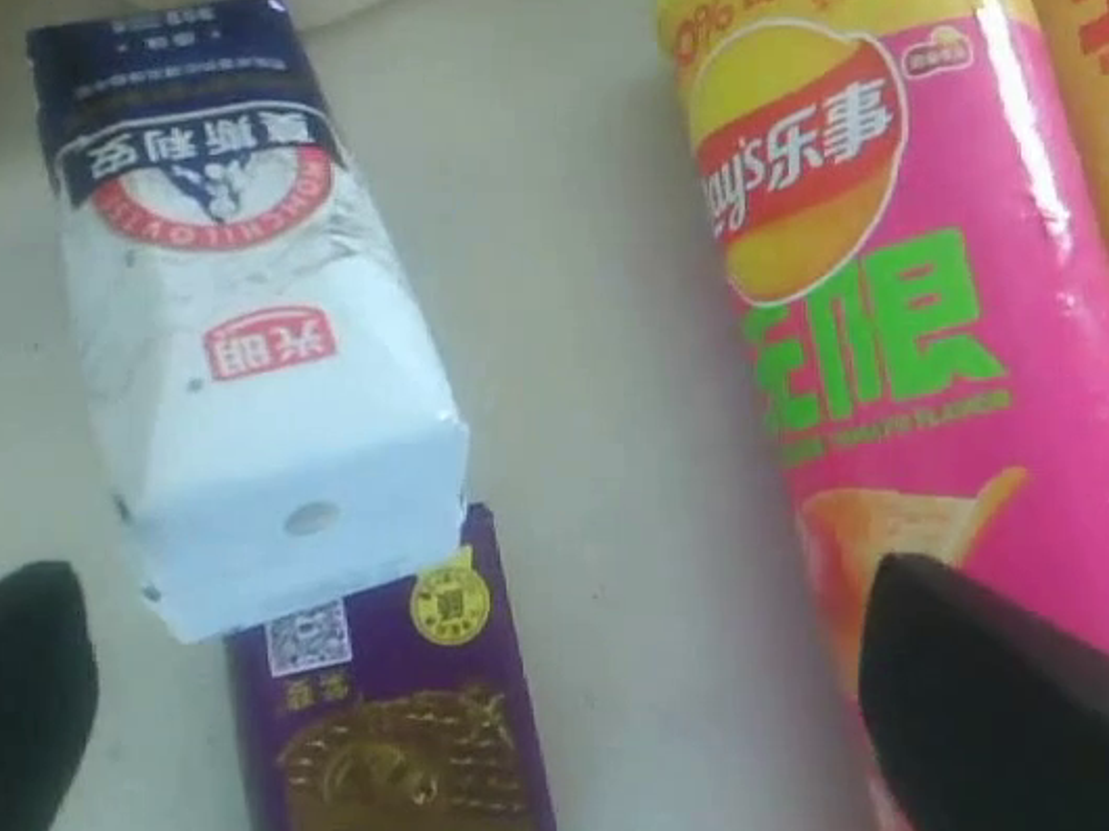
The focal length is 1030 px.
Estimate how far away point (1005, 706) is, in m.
0.089
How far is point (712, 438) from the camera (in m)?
0.221
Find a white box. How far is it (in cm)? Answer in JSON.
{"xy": [250, 331], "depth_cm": 13.6}
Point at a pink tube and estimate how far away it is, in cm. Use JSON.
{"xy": [888, 331], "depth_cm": 17.2}
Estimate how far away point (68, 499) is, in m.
0.202
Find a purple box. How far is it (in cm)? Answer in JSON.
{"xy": [406, 792], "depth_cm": 16.3}
